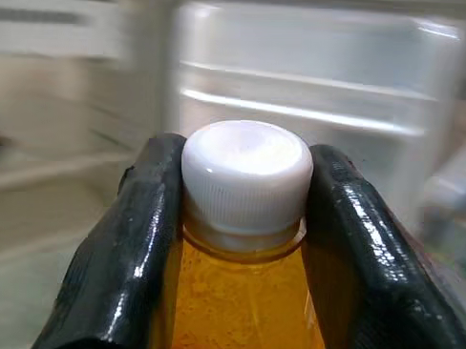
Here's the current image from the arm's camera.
Is the white cap at (246,169) too wide for the fingers, given they open to 5 centimetres? Yes or no?
No.

To get the white cap at (246,169) onto the bottle, is the required image direction down or up?
Down.

